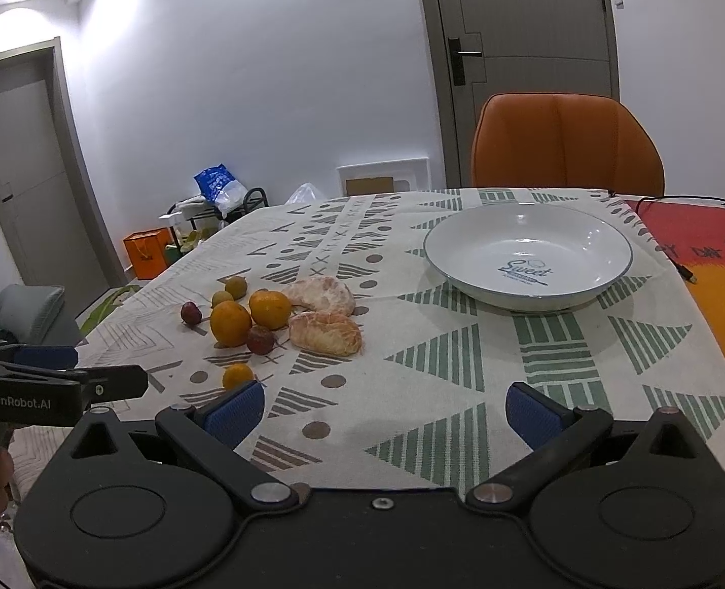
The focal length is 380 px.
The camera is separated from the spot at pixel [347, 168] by 183.1 cm.
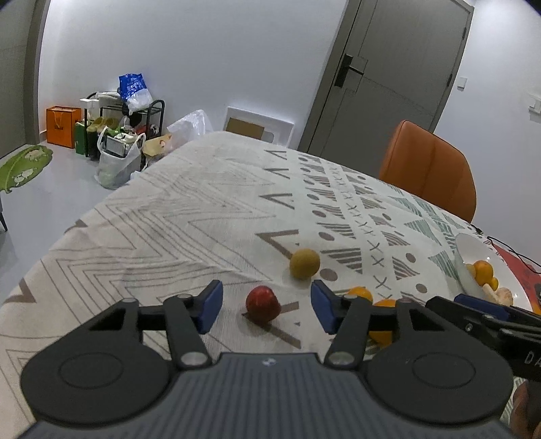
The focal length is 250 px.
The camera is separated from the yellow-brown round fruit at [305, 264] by 20.7 cm.
